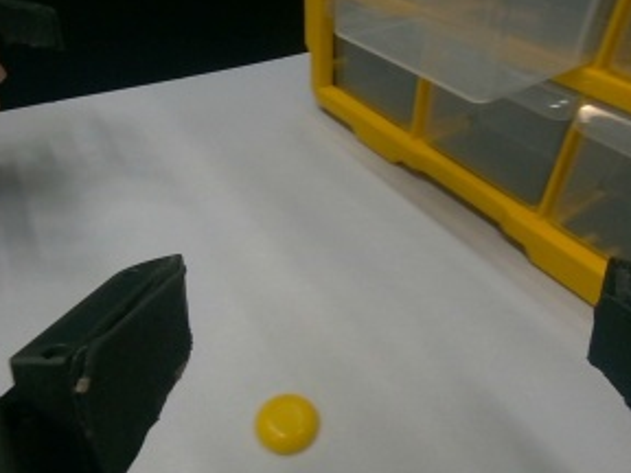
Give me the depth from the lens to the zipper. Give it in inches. Zipper not found.
